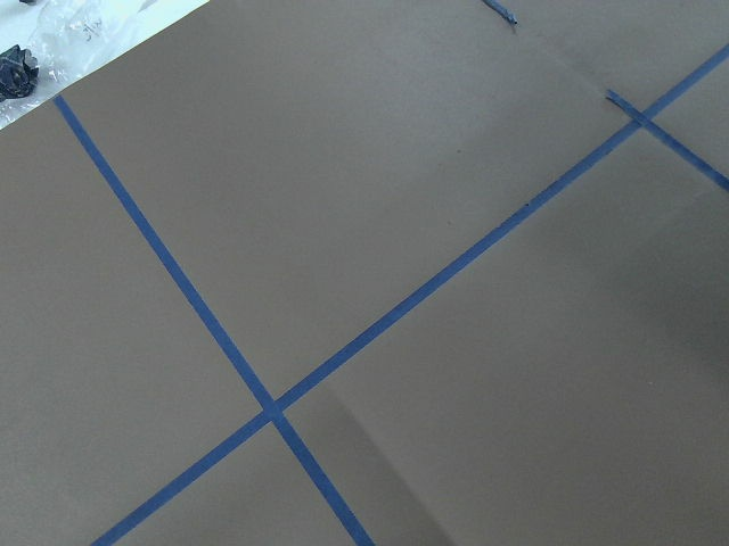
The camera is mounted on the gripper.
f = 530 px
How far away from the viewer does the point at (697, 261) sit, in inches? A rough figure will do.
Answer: 16
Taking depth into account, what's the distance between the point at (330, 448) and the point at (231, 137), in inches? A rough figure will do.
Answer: 12
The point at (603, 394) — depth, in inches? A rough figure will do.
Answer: 15
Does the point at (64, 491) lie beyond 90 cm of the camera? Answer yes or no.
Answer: no
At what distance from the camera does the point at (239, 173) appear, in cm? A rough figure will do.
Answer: 48
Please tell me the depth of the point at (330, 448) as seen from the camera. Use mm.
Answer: 386
